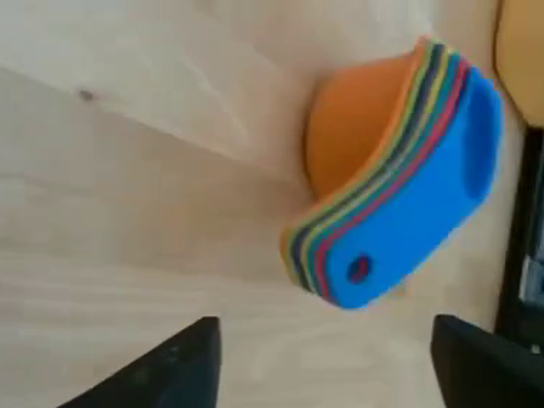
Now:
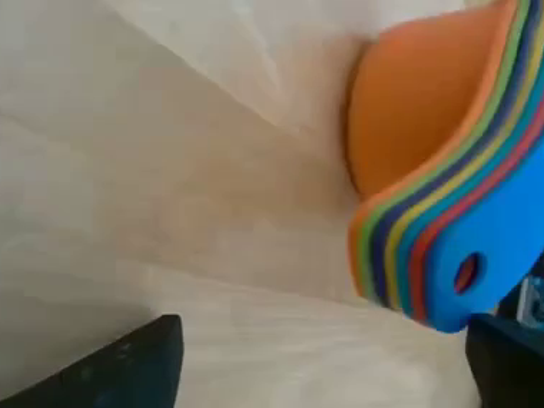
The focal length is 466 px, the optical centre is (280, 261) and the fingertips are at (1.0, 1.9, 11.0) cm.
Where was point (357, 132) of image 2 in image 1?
[310, 155]
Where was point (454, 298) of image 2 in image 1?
[352, 286]
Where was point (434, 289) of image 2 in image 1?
[333, 281]
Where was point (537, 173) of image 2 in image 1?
[425, 189]
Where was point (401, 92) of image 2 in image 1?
[338, 126]
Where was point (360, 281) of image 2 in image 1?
[290, 275]
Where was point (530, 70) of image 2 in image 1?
[426, 111]
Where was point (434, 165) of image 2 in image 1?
[343, 191]
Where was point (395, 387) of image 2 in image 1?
[374, 352]
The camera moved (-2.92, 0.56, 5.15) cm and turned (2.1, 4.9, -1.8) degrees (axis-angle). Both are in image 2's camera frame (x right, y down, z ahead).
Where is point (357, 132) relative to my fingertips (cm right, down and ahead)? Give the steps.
In image 1: (310, 155)
Lens distortion: small
With the camera's turn undone = (310, 155) rotated by (-2.1, -4.9, 1.8) degrees = (273, 173)
Parallax in x = 273 - 357 = -84 px
Pixels from centre = 273 - 280 = -7 px
Depth = (focal length * move right - pixels from centre * move ahead) / parallax = (466 * (-2.92) - (-7) * 5.15) / (-84) = (-1360.72 - (-36.05)) / (-84) = -1324.67 / (-84) = 15.8 cm
Right of the camera = (x - centre x) * depth / focal length = (357 - 280) * 15.8 / 466 = 2.6 cm
Down from the camera = (y - centre y) * depth / focal length = (132 - 261) * 15.8 / 466 = -4.4 cm
Offset = (right, down, depth) - fingertips = (2.6, -4.4, 15.8) - (1.0, 1.9, 11.0) = (1.6, -6.3, 4.8) cm
Would the fingertips close on that exact spot? no
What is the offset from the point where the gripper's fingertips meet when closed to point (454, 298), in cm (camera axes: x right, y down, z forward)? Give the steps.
In image 1: (352, 286)
Lens distortion: small
With the camera's turn undone = (352, 286) rotated by (-2.1, -4.9, 1.8) degrees = (311, 304)
Parallax in x = 311 - 454 = -143 px
Pixels from centre = 311 - 280 = 31 px
Depth = (focal length * move right - pixels from centre * move ahead) / parallax = (466 * (-2.92) - 31 * 5.15) / (-143) = (-1360.72 - 159.65) / (-143) = -1520.37 / (-143) = 10.6 cm
Right of the camera = (x - centre x) * depth / focal length = (454 - 280) * 10.6 / 466 = 4.0 cm
Down from the camera = (y - centre y) * depth / focal length = (298 - 261) * 10.6 / 466 = 0.8 cm
Offset = (right, down, depth) - fingertips = (4.0, 0.8, 10.6) - (1.0, 1.9, 11.0) = (3.0, -1.1, -0.4) cm
Would the fingertips close on that exact spot? maybe
